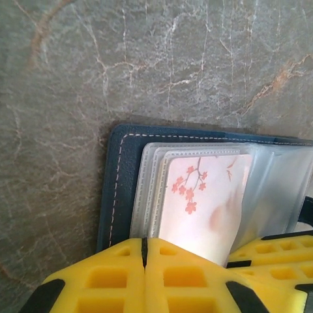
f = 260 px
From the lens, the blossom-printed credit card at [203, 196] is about 107 mm away.
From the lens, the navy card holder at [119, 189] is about 86 mm away.
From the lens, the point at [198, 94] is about 103 mm away.
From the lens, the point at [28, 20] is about 59 mm away.
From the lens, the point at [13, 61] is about 59 mm away.
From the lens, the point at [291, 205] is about 180 mm away.
